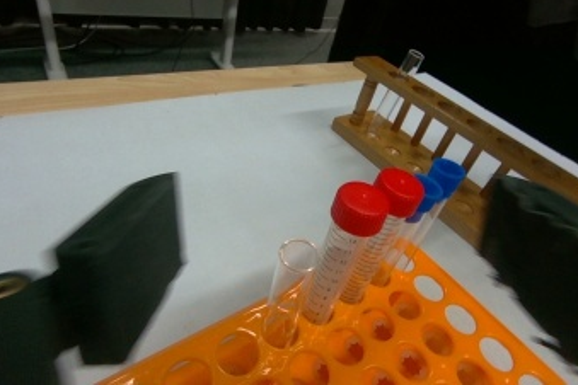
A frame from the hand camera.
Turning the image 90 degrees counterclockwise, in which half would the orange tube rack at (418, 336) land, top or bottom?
Top.
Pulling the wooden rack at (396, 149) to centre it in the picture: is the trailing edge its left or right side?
Right.
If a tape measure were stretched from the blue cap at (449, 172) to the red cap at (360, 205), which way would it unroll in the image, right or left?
Left.
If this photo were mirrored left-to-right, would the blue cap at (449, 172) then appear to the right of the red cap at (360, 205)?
No.
